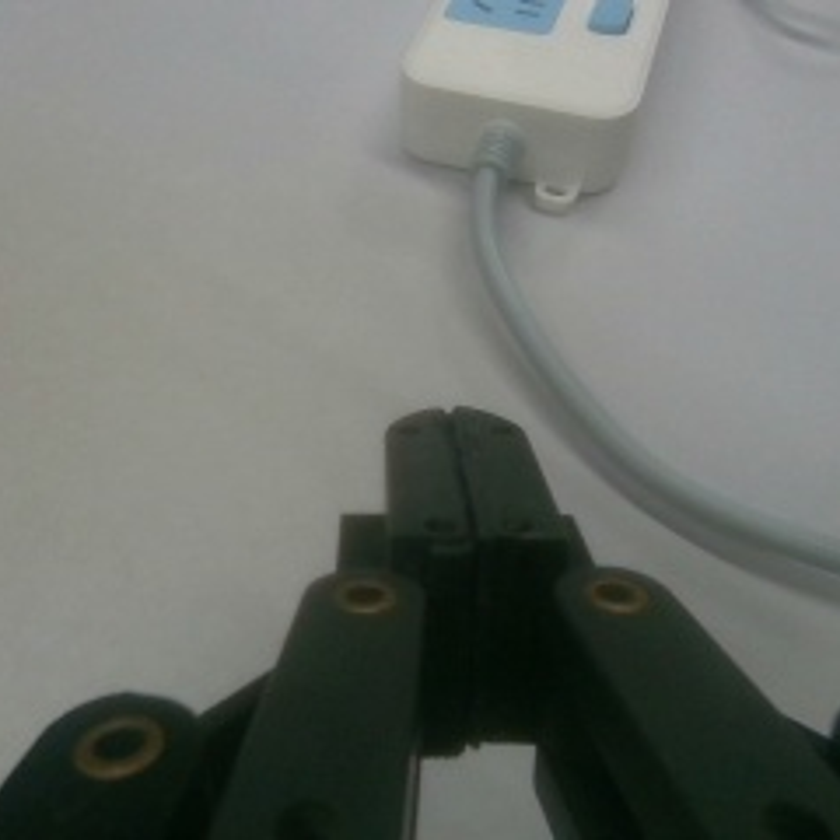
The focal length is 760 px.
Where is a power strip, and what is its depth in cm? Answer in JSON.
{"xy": [533, 64], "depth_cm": 22.2}
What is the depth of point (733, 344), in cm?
20.1
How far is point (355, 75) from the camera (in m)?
0.271
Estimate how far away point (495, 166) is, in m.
0.213
